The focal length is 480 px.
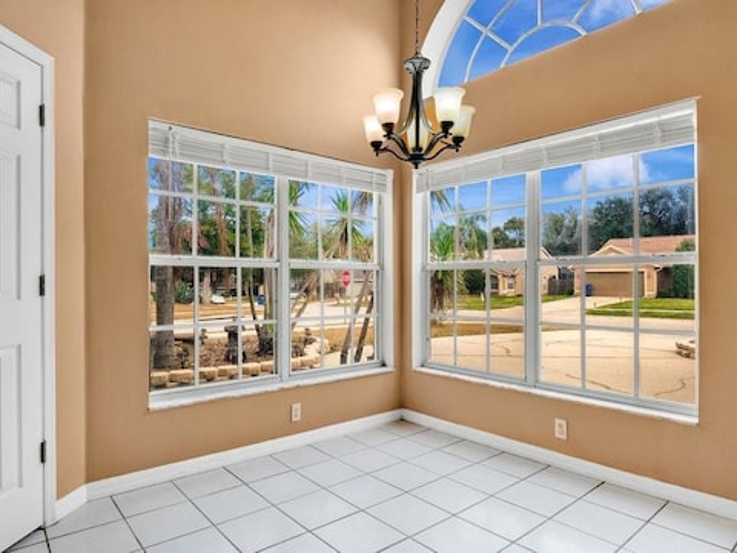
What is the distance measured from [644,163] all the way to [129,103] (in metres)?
3.12

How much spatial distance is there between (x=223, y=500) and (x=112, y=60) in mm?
2615

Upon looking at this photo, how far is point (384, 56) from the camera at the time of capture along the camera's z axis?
4.15m

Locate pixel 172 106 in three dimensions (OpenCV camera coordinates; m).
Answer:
(-1.24, -1.07, 2.95)

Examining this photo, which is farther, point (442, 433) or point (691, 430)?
point (442, 433)

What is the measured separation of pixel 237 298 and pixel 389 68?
95.0 inches

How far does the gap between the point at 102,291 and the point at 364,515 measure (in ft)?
6.31

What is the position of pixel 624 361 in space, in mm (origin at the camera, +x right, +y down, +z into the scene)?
(1582, 531, 3074)

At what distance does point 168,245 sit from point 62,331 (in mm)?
833

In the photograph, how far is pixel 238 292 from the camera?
3334mm

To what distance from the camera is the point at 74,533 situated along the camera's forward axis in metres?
2.26

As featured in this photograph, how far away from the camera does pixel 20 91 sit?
7.20 feet

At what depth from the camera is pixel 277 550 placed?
219 cm

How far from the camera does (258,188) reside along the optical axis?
11.3 feet

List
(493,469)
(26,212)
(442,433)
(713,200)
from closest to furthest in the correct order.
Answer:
(26,212) < (713,200) < (493,469) < (442,433)

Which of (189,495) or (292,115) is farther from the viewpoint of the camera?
(292,115)

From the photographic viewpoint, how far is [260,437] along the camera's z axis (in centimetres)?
333

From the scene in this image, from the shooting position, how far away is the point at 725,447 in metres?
2.61

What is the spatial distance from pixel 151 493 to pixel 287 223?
1976mm

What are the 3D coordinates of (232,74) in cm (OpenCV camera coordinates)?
(-93, -137, 321)

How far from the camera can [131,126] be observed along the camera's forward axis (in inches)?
110

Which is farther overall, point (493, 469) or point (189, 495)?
point (493, 469)

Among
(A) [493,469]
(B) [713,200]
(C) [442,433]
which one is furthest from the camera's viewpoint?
(C) [442,433]
